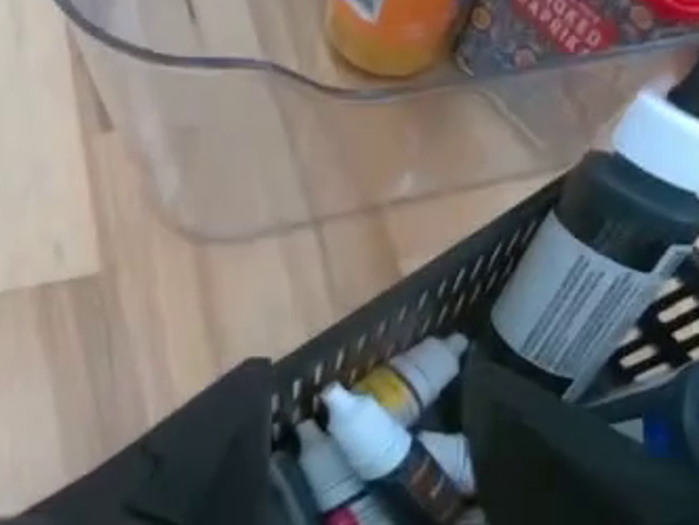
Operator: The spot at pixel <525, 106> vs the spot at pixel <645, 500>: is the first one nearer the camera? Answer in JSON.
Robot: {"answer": false}
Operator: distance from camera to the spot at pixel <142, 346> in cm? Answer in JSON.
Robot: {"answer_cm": 21.1}
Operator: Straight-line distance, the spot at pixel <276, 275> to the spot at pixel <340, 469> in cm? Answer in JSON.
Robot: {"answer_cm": 7.1}
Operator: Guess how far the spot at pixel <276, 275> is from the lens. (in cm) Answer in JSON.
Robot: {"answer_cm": 22.7}
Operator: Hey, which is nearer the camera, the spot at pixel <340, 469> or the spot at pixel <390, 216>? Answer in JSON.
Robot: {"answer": "spot at pixel <340, 469>"}
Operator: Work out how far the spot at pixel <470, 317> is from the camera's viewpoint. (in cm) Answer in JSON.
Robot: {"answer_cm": 21.7}
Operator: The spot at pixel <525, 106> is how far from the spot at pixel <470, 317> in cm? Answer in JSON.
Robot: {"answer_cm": 9.2}
